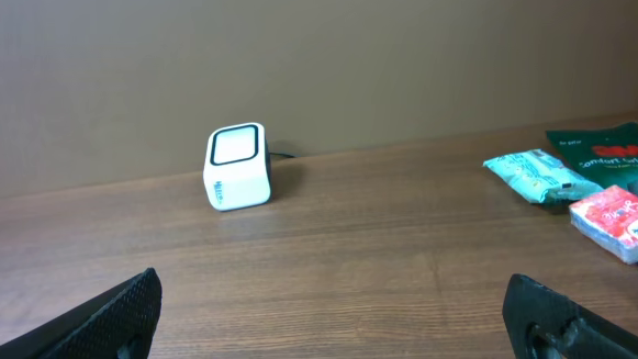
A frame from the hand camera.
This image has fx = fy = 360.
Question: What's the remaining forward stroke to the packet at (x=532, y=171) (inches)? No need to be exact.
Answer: 12

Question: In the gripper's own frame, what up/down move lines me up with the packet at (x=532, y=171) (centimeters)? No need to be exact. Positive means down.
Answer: 11

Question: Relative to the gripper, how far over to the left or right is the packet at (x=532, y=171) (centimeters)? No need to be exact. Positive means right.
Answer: 23

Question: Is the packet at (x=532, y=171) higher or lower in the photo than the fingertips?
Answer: higher

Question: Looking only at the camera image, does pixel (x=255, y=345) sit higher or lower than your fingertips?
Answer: lower

